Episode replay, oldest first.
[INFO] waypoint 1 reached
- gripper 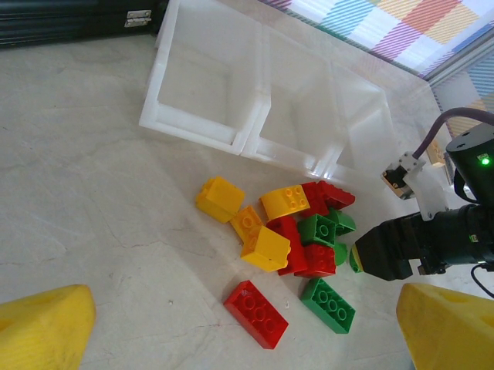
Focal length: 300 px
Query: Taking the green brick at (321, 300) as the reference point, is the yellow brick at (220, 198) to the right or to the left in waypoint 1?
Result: Left.
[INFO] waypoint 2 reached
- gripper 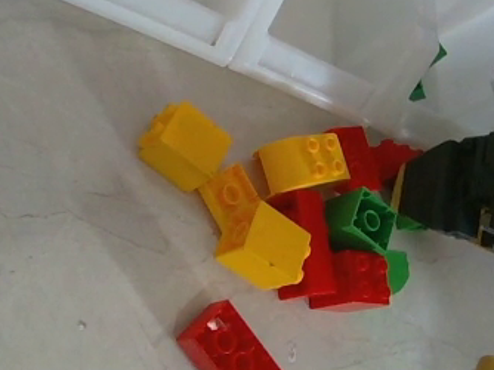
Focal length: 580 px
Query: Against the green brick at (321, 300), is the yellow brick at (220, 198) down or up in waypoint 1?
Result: Up.
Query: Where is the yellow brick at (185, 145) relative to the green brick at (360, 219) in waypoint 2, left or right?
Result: Left.
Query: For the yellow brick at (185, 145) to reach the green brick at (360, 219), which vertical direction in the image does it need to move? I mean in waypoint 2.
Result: Down.
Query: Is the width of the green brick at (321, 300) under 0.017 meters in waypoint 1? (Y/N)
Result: N.
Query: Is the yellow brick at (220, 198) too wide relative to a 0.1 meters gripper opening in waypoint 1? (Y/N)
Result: N.
